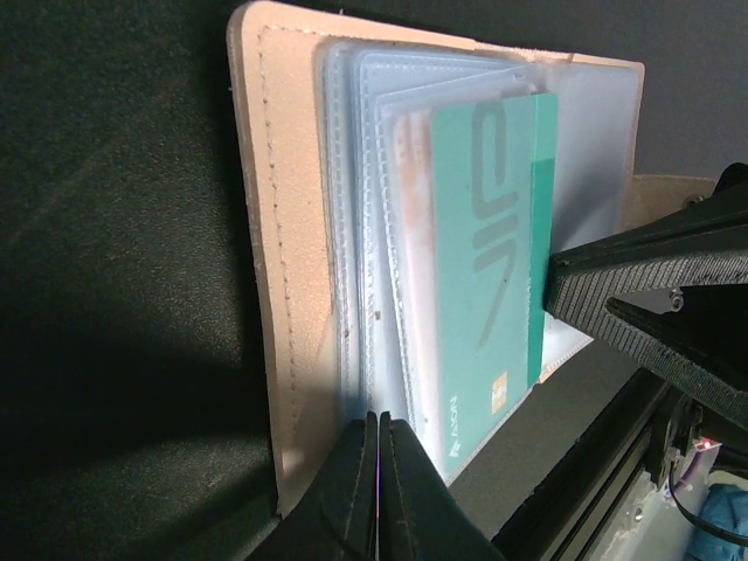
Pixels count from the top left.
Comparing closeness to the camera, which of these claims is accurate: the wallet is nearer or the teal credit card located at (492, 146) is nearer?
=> the wallet is nearer
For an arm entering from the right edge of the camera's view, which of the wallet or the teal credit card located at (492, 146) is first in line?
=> the teal credit card
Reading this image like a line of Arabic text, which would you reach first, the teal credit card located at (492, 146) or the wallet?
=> the teal credit card
